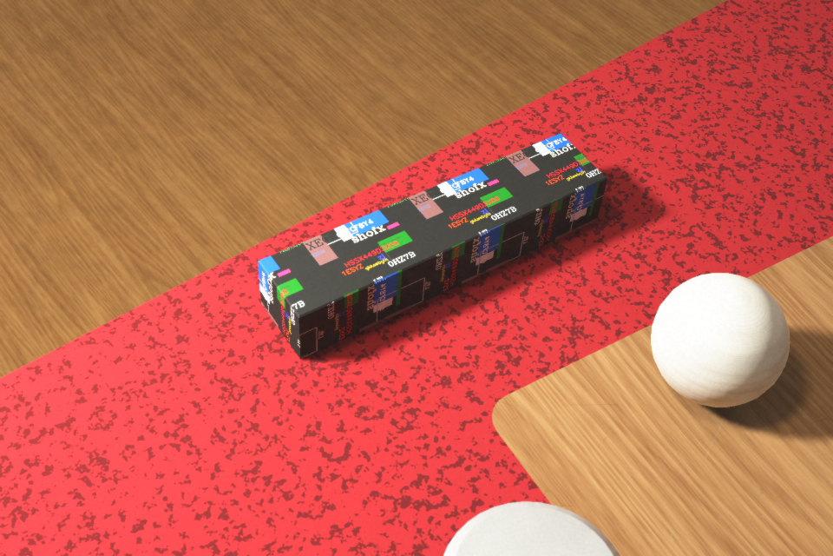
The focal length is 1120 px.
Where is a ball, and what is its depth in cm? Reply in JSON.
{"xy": [720, 340], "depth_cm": 52.6}
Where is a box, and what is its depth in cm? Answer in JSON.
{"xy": [428, 243], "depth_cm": 58.7}
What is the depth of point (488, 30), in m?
2.273
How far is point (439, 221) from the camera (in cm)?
59.8
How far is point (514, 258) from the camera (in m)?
0.629
